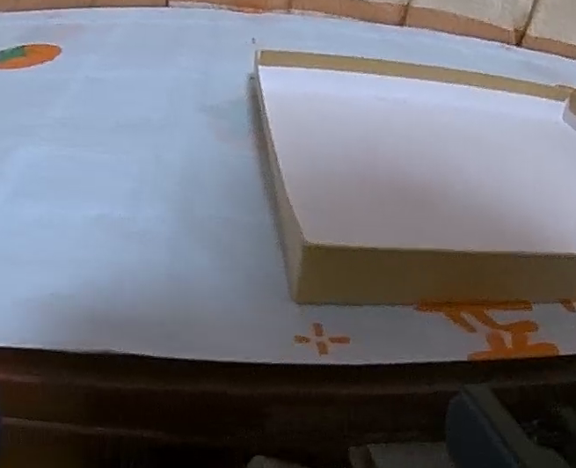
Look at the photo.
**Question:** What distance separates the empty cardboard tray near 519,277 from the camera? Measure in inches. Digits only.
**Answer:** 8.9

**Question:** How much distance separates the camera from the surface at 217,139? Measure in inches. Digits only.
**Answer:** 13.2

**Question:** is the surface at 238,339 further away than 4.8 in from cam
(yes/no)
**Answer:** yes

**Question:** Tell me whether the surface at 258,339 is closer to the camera than the surface at 141,100. (yes/no)
**Answer:** yes

**Question:** which one is more distant the surface at 353,269 or the surface at 542,226
**Answer:** surface at 542,226

